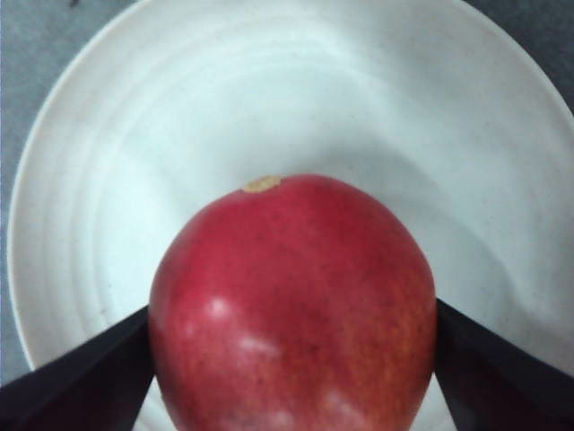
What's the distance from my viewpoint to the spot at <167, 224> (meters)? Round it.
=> about 0.17 m
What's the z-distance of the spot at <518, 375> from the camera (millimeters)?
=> about 81 mm
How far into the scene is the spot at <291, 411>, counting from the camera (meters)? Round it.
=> about 0.08 m
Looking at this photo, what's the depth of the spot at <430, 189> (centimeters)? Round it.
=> about 15 cm
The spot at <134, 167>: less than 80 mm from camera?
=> no
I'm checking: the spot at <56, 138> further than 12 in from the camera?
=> no
